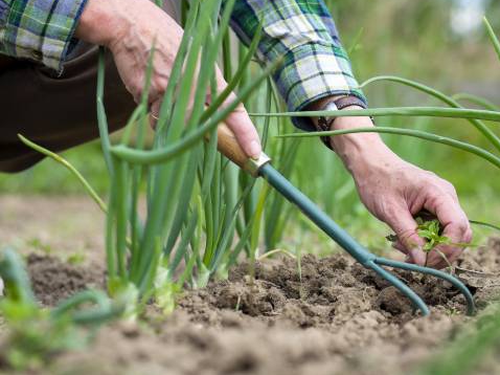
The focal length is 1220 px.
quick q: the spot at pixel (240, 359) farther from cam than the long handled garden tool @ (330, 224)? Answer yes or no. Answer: No
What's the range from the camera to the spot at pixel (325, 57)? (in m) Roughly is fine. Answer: The depth is 1.17 meters.
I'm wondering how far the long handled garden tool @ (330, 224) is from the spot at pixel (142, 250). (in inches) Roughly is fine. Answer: Just about 7 inches.
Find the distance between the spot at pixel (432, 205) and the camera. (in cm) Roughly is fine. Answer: Close to 108 centimeters.
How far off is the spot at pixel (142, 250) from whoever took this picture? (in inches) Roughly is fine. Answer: Around 35 inches.
